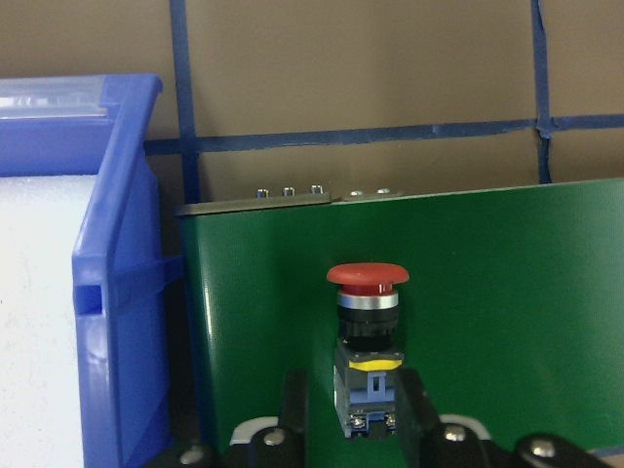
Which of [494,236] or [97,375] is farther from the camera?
[494,236]

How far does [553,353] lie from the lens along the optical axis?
0.796 feet

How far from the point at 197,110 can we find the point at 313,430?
0.668 feet

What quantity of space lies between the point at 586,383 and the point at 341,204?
0.17 metres

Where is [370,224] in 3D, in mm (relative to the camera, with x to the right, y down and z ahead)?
(28, -4, 231)

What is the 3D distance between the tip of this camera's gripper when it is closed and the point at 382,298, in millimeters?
64

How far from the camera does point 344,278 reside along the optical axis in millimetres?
218

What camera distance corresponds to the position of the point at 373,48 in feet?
0.99

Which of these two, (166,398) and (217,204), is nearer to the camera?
(217,204)

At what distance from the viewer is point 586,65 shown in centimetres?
31.7

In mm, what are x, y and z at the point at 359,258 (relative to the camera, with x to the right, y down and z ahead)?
(22, 13, 231)

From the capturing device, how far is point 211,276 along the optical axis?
223mm

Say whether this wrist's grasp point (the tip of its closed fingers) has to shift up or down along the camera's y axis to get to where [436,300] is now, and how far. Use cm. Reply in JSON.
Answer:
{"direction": "up", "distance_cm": 2.3}

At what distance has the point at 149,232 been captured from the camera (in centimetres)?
24.7

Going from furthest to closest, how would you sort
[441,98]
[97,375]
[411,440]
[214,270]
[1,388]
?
[441,98] → [1,388] → [214,270] → [97,375] → [411,440]

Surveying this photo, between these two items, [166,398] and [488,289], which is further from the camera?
[166,398]

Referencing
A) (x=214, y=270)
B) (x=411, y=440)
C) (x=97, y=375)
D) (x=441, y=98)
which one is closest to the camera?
(x=411, y=440)

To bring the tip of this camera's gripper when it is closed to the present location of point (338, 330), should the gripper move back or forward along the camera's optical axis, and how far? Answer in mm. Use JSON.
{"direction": "forward", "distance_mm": 68}

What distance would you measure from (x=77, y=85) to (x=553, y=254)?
26.5cm

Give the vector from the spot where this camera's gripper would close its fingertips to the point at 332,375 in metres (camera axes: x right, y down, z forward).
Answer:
(-0.003, 0.014, 0.068)

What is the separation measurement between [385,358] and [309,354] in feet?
0.13

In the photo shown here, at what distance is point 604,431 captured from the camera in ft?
0.80

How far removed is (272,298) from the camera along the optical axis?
22.6 cm

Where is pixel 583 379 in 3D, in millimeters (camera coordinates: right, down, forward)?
(145, 80, 245)

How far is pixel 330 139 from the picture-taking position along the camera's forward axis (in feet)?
0.98

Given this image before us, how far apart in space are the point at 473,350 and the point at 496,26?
22.0 cm

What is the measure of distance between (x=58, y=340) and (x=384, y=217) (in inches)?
7.58
